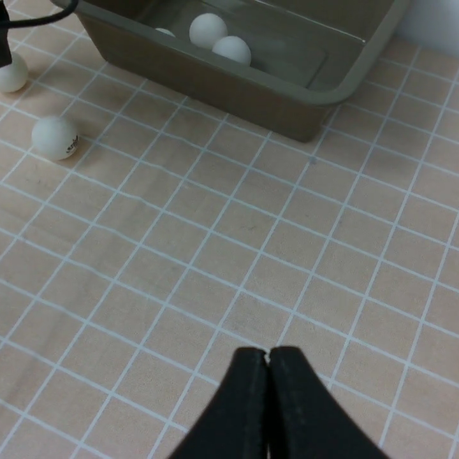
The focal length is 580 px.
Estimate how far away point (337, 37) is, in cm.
64.1
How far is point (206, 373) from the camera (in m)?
0.44
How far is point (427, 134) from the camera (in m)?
0.57
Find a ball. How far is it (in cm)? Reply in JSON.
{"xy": [55, 138], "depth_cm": 51.3}
